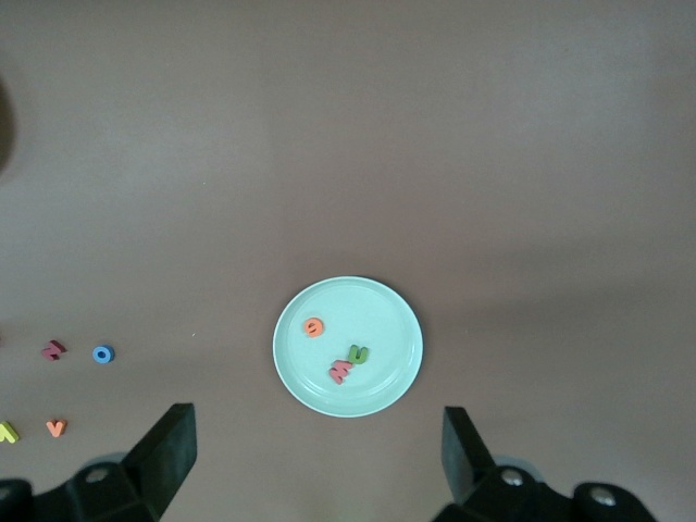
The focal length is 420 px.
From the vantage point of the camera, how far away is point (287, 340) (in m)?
0.569

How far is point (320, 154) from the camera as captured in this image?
53.6 centimetres

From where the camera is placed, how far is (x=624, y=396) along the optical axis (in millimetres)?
591

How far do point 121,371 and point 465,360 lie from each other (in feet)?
1.595

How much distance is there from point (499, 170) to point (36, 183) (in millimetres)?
603

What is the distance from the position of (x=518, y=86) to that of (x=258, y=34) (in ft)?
1.070

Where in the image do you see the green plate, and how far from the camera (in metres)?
(380, 315), 0.566 metres

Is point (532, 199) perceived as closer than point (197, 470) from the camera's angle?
Yes

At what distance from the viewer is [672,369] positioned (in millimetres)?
583

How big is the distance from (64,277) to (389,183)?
45.8 centimetres

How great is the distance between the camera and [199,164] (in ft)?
1.770

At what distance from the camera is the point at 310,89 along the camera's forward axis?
521 mm

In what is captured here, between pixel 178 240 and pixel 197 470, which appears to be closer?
pixel 178 240

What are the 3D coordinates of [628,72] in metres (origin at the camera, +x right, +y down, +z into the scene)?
(0.342, -0.235, 0.514)

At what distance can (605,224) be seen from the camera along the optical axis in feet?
1.798

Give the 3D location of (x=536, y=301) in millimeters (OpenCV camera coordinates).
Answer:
(252, 53, 568)

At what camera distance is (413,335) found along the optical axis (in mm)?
558

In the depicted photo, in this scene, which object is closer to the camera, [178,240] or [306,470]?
[178,240]
